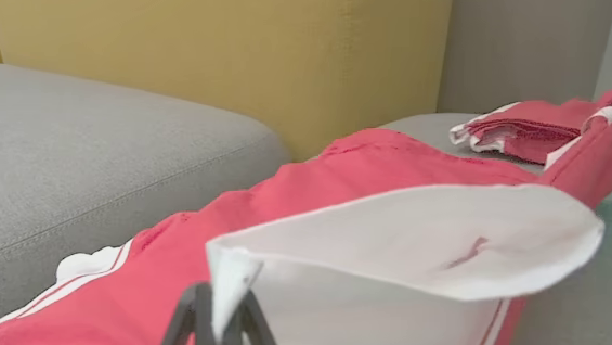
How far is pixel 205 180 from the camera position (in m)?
0.655

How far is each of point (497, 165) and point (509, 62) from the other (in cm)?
53.2

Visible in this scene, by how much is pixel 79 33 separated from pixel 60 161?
0.637m

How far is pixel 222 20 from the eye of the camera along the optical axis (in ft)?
2.863

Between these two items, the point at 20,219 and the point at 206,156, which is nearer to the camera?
the point at 20,219

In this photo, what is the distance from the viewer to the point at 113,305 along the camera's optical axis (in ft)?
0.966

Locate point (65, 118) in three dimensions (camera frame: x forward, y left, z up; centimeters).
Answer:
(72.2, 33.9, 7.9)

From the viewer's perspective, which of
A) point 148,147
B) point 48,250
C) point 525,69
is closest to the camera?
point 48,250

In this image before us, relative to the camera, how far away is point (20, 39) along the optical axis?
4.292 ft

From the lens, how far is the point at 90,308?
0.292 metres

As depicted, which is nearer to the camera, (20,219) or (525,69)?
(20,219)

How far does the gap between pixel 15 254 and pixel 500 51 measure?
0.816m

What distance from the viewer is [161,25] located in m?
0.961

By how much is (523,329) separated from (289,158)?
540mm

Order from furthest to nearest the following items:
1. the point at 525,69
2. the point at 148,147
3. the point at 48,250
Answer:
the point at 525,69, the point at 148,147, the point at 48,250

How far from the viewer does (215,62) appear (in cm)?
90.5

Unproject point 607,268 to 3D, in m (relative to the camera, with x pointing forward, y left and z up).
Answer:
(0.348, -0.183, -0.060)

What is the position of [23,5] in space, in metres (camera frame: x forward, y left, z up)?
(1.248, 0.681, 0.408)

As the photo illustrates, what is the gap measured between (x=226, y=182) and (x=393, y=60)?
326 millimetres

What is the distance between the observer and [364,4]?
0.767 m

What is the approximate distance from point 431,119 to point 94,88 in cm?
58.0

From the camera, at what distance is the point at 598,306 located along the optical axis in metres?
0.311
